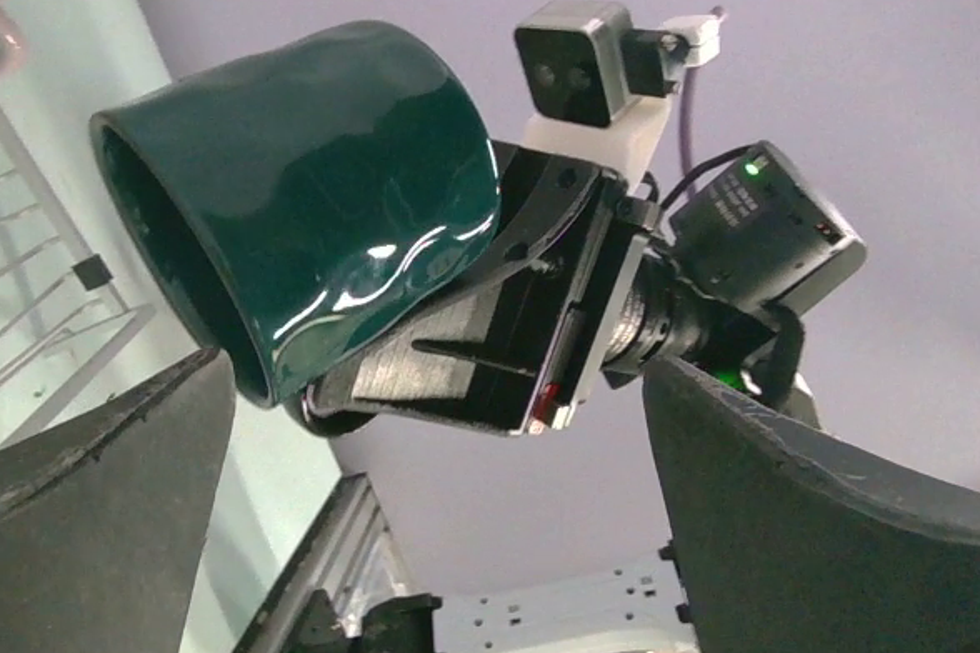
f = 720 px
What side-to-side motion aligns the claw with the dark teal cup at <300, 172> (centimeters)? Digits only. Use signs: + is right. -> -3.1
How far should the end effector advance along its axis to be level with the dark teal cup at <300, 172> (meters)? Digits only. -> 0.044
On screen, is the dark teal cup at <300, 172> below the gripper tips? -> no
